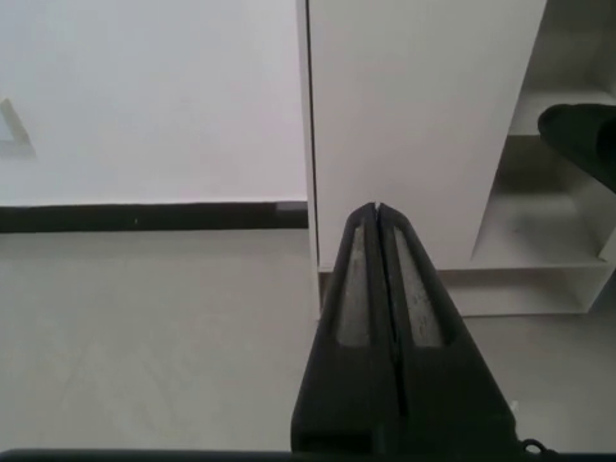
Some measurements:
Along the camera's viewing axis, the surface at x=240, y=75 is 0.603 meters out.
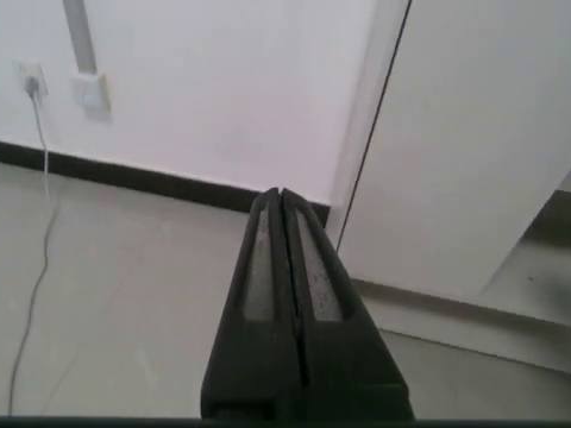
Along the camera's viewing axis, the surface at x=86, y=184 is 0.780 meters out.
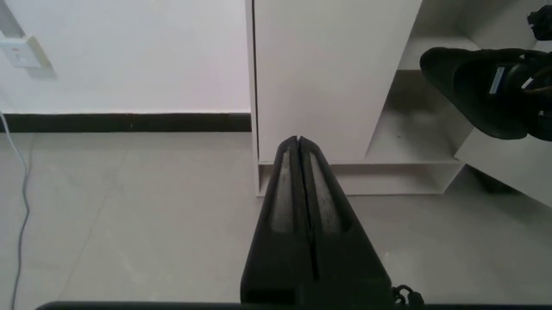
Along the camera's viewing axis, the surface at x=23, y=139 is 0.693 meters out.
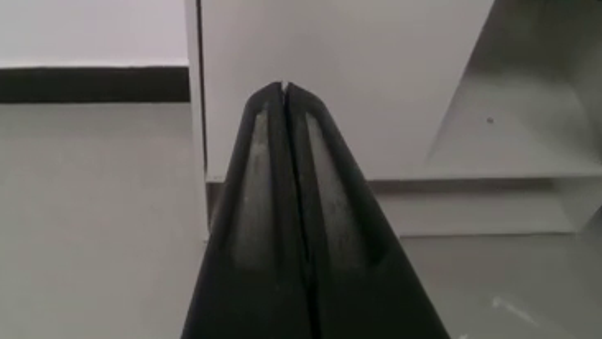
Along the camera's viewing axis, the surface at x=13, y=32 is 0.564 meters out.
